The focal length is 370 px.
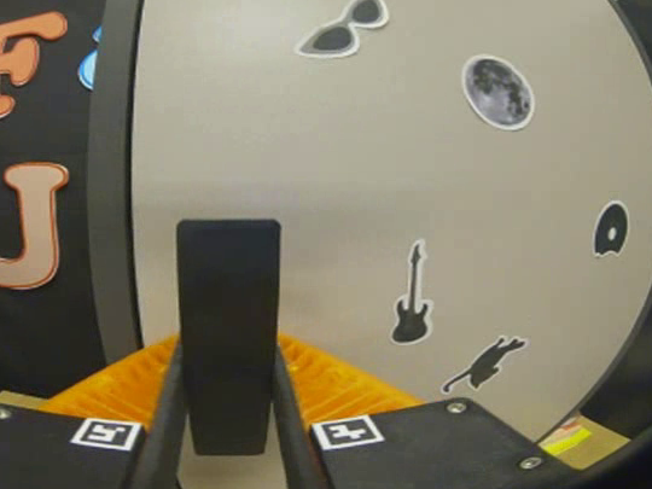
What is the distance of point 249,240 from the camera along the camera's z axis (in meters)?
0.113

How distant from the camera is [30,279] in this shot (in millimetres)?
552

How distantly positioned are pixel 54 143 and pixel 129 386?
2.195 feet

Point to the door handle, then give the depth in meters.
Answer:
(228,325), 0.115 meters

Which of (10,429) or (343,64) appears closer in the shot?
(10,429)

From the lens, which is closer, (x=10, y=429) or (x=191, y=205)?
(x=10, y=429)

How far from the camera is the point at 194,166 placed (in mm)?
146

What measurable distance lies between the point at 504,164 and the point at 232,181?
149mm

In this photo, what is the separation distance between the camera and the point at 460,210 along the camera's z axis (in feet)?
0.587

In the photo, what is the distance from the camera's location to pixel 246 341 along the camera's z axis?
0.386 feet

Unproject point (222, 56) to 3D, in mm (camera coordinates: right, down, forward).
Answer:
(-42, -97, 140)

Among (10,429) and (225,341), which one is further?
(225,341)

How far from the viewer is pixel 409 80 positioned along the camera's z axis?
0.162 metres

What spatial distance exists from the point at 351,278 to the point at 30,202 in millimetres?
659

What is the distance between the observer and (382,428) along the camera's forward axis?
79 mm

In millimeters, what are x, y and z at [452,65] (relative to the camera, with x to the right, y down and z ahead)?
(77, -103, 166)

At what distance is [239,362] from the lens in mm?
118

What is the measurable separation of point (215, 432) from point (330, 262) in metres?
0.098
